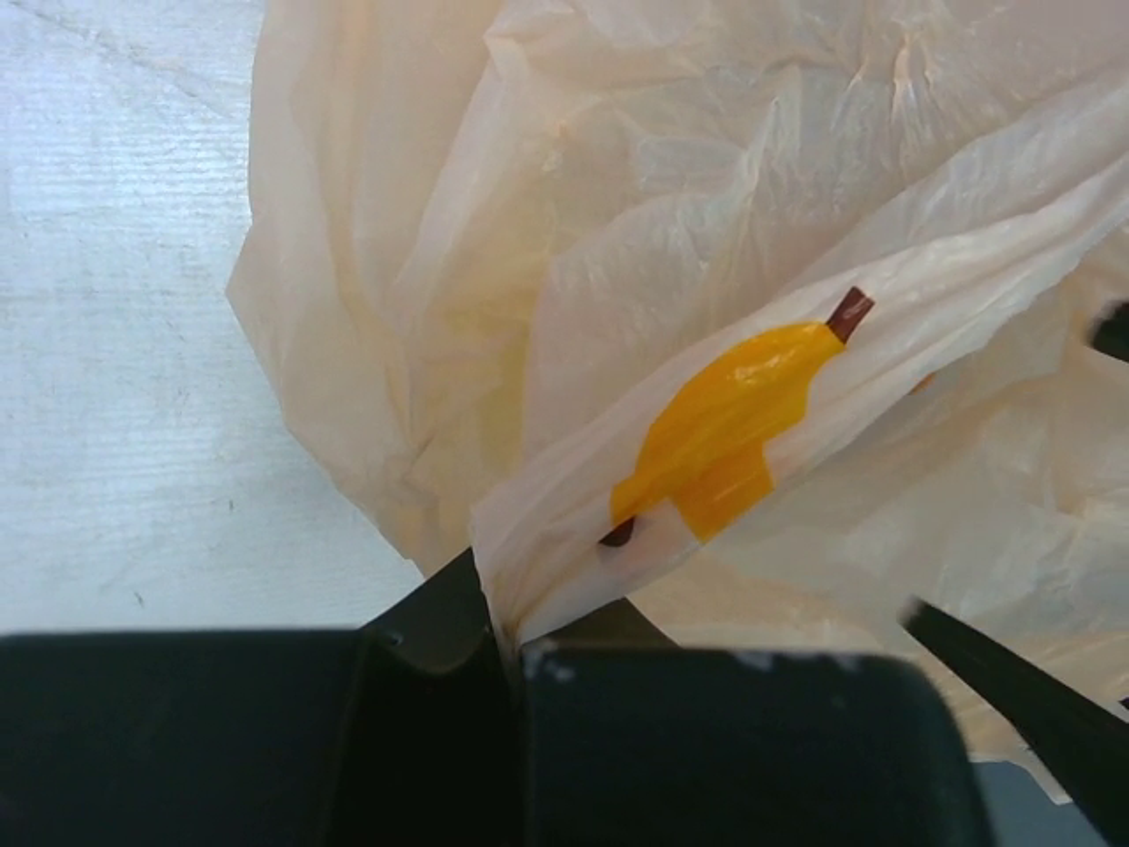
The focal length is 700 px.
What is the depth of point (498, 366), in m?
0.25
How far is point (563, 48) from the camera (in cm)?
23.6
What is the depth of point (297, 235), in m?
0.24
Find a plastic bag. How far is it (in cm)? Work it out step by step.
Position in the image: (535, 210)
Edge pixels: (256, 351), (1085, 351)
Size in pixels = 1085 − 256 = 829 px
Real size ≈ 30.3 cm
Depth = focal length × real size / size in pixels = 700 × 30.3 / 829 = 25.6 cm
